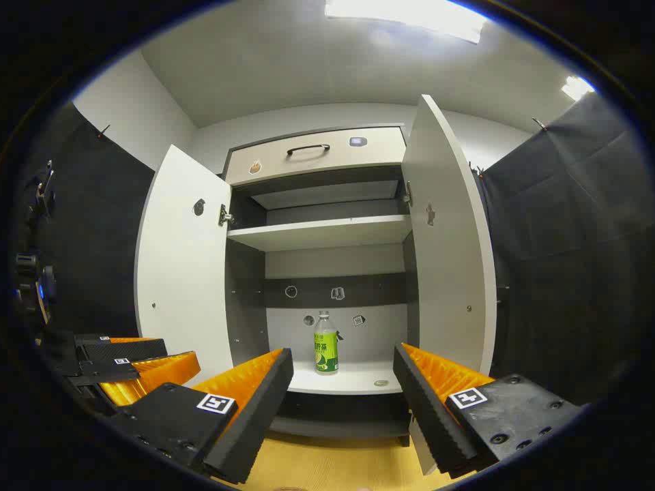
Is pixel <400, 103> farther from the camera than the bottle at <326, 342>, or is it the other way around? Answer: pixel <400, 103>
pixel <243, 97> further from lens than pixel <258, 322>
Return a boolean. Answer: true
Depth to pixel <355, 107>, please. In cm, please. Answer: 157.1 centimetres
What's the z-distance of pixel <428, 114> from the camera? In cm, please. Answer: 25.3 centimetres
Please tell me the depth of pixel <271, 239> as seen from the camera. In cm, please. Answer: 59.6 centimetres
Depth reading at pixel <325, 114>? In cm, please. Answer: 157.4 centimetres
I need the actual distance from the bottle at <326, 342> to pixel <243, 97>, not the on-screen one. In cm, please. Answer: 202.6 centimetres
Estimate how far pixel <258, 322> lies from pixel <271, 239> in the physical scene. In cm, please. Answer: 32.4 centimetres
